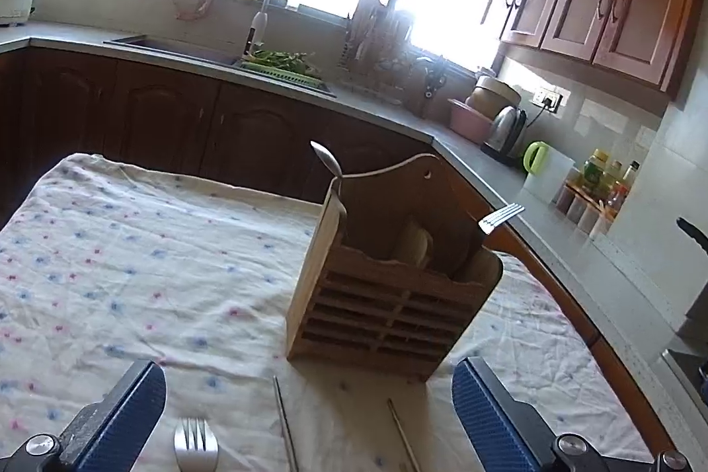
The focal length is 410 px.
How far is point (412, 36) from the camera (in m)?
1.54
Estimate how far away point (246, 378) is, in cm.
30.5
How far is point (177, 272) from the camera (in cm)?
38.5
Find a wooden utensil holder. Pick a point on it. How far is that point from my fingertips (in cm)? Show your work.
Where the fingertips would meet: pixel (303, 357), depth ≈ 13.1 cm
Wooden utensil holder: pixel (370, 311), depth ≈ 31.5 cm
Forward = object depth − fingertip depth = 31.5 − 13.1 = 18.4 cm
Right of the fingertips ≈ 5.2 cm
Down from the fingertips ≈ 1.2 cm
Distance = √(forward² + right² + down²) = √(18.4² + 5.2² + 1.2²) = 19.2 cm
